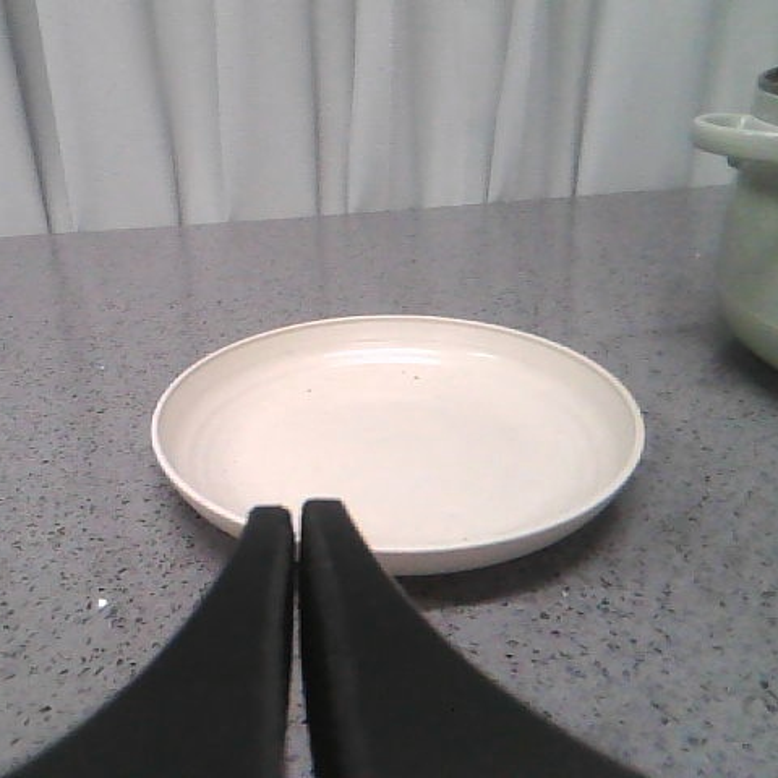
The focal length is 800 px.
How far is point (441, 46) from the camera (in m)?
0.713
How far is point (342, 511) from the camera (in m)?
0.114
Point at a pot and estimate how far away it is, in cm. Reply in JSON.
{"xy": [773, 255], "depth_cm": 35.2}
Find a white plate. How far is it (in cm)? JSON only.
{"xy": [470, 441], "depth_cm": 34.6}
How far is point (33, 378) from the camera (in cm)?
45.1
